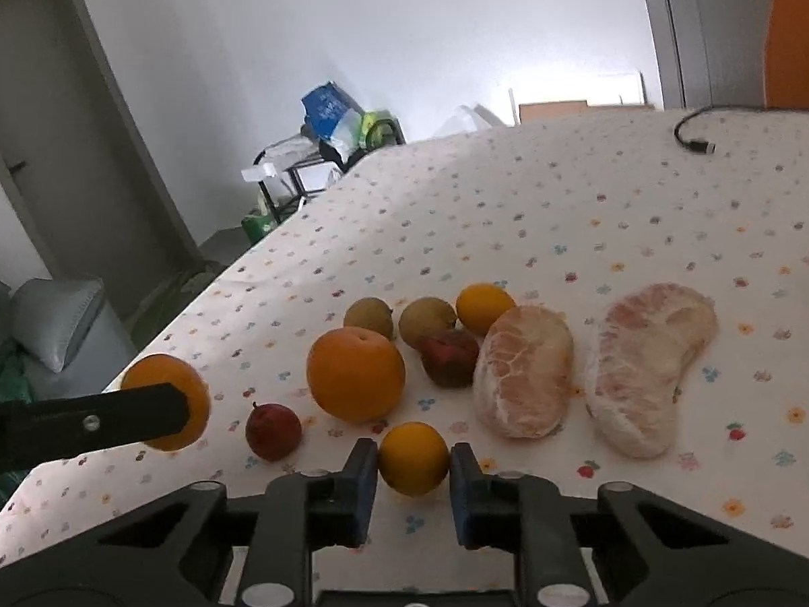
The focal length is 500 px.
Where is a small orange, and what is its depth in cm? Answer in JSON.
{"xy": [413, 459], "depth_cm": 12.9}
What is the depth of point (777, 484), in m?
0.126
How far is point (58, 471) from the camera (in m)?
0.251
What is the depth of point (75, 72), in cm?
183.3
